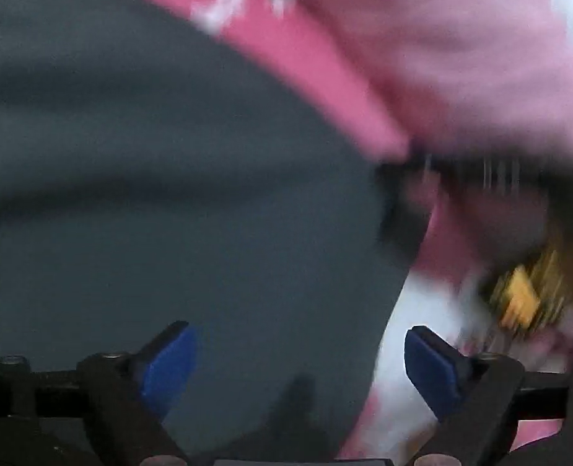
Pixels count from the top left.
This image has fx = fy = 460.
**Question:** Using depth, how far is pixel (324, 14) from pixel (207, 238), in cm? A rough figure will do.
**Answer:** about 25cm

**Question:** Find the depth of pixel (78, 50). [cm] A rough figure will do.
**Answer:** about 23cm

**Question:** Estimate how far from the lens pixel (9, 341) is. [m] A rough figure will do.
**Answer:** about 0.16m

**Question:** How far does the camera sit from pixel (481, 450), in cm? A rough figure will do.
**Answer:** about 6cm

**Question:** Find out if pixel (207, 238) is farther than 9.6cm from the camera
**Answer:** yes

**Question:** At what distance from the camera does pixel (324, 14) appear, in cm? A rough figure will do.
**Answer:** about 37cm

